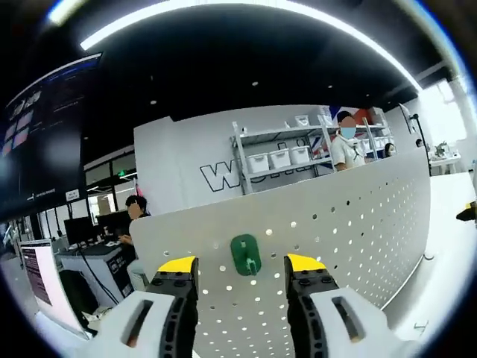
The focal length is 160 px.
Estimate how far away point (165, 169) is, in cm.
238.3
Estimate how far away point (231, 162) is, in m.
2.69
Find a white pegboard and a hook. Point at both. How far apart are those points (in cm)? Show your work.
White pegboard: pixel (358, 224), depth ~ 15.4 cm
Hook: pixel (245, 254), depth ~ 13.7 cm
Gap in the image plane ~ 14.5 cm
Depth gap = 15.4 - 13.7 = 1.7 cm
Distance = sqrt(gap in the image plane**2 + depth gap**2) = sqrt(14.5**2 + 1.7**2) = 14.6 cm
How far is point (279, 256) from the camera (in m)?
0.14
